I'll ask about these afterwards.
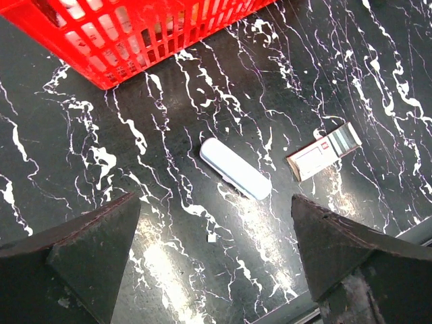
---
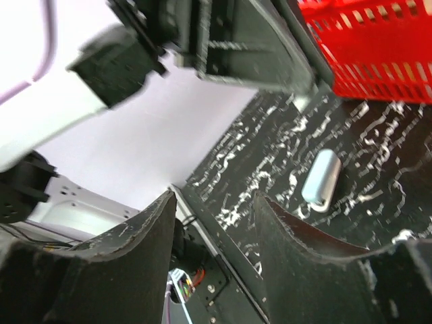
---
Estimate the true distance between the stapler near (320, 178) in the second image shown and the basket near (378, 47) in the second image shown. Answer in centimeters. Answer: 20.5 centimeters.
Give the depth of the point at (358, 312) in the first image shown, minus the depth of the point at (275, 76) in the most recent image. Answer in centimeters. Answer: -7.8 centimeters.
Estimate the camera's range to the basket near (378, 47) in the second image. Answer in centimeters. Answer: 36.3 centimeters.
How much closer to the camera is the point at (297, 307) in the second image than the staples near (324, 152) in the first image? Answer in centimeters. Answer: 31.1 centimeters.
